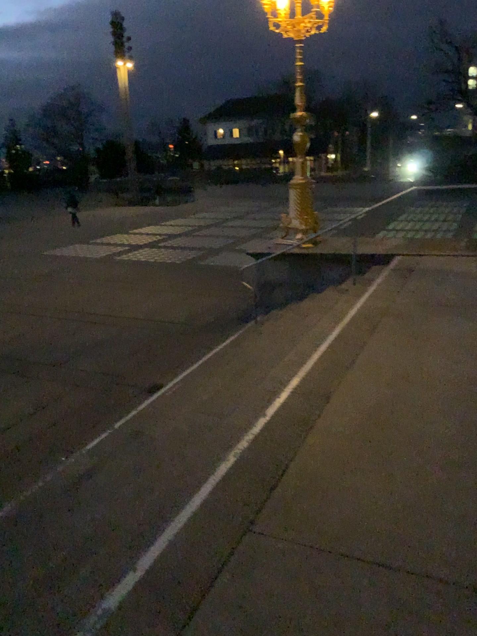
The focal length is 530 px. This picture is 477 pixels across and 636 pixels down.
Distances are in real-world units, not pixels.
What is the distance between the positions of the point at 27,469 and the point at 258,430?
2701 mm

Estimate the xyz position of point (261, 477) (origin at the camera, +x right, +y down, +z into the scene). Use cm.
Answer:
(11, 81, 258)

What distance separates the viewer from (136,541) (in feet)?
7.59

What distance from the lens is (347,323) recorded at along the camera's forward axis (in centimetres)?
476

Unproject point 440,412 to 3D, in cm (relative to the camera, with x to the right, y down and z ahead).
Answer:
(117, 59, 306)

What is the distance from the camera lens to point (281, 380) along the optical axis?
12.6 feet

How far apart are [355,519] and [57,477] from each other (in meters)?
2.64

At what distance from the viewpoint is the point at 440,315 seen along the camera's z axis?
4.66m

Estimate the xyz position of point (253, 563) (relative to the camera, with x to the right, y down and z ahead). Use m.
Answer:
(0.06, 0.97, 2.04)

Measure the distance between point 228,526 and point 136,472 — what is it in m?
1.18

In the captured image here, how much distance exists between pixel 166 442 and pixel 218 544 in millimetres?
1491

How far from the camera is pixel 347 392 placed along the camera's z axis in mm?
3412

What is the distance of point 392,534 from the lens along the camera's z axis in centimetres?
214

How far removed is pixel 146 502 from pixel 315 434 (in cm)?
97

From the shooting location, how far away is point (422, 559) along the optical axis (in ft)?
6.58

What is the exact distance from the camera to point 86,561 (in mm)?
2311

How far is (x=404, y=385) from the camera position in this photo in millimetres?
3441
